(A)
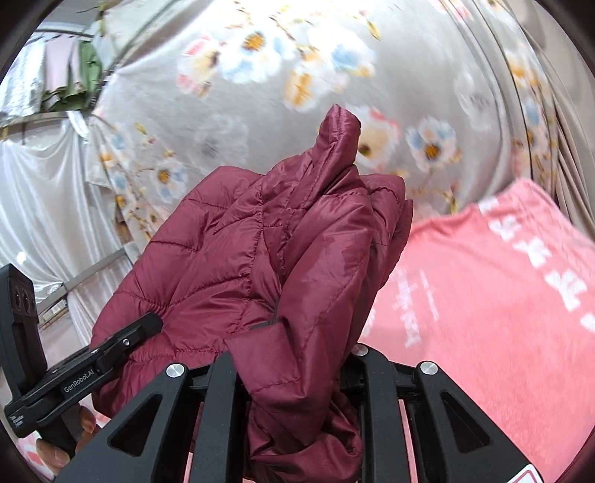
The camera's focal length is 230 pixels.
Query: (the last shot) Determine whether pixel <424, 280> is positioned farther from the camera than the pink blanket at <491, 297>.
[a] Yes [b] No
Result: [a]
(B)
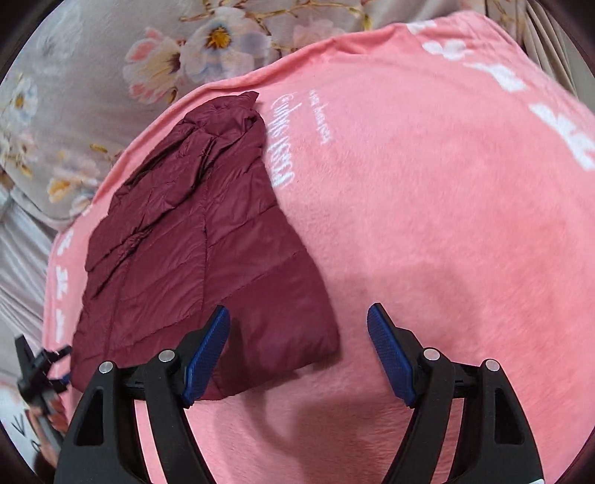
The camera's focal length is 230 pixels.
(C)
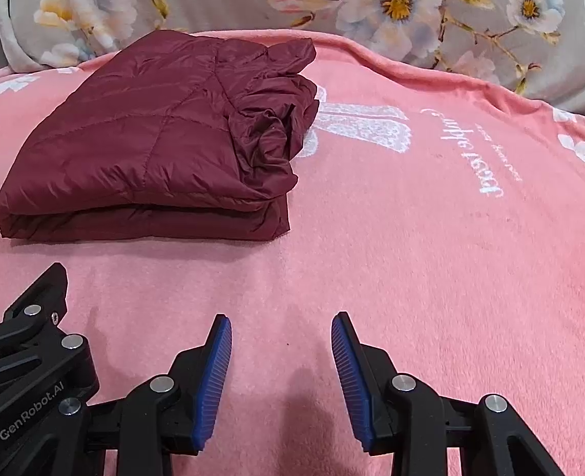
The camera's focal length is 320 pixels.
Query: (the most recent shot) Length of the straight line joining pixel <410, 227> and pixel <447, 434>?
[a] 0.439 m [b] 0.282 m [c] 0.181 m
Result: [c]
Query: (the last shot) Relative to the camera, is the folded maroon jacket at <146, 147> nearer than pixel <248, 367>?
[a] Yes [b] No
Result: [b]
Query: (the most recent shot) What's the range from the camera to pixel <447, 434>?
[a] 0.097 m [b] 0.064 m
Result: [b]
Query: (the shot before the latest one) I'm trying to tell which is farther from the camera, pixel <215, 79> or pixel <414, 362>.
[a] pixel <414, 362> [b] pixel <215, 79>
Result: [b]
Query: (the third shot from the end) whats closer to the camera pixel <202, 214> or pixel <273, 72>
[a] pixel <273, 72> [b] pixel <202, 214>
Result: [b]
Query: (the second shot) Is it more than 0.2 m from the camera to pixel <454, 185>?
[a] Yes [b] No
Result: [b]
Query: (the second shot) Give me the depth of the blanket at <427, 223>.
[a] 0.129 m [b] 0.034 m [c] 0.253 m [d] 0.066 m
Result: [a]
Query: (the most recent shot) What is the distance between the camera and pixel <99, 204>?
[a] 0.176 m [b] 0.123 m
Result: [a]
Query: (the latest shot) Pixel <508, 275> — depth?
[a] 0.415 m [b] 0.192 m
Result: [b]
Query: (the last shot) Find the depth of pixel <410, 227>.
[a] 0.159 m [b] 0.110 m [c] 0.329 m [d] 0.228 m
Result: [d]
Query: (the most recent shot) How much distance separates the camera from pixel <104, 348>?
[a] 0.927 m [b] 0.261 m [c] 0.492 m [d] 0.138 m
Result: [d]
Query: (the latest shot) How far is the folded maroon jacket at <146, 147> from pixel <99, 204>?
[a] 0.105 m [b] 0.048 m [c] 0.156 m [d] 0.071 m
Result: [b]
